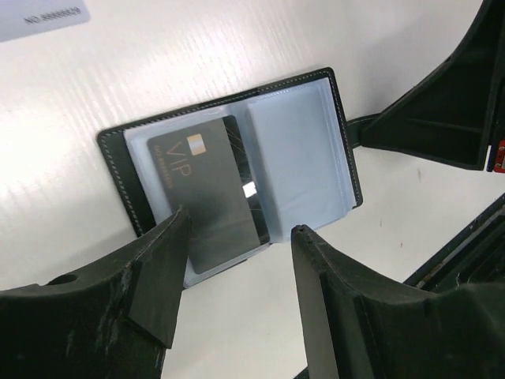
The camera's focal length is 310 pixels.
### Determine the left-right offset of the thin pale card at [24, 17] from the fingertips. (in meters) Reply in plain English.
Centering the tool tip on the thin pale card at [24, 17] calls for a sideways translation of 0.103 m left.

### How far forward, along the gripper's axis, is the black VIP card at [200, 159] from the tips of the jaws? (in meters) Reply in plain English.
Ignoring sideways offset, the black VIP card at [200, 159] is ahead of the fingertips along the approach axis by 0.050 m.

### Within 0.01 m, is the end effector aimed at the black VIP card at [200, 159]?
Nope.

### Along the gripper's forward direction, how far do the fingertips have left to the thin pale card at [24, 17]? (in meters) Reply in plain English.
The forward distance from the fingertips along the tool axis to the thin pale card at [24, 17] is 0.077 m.

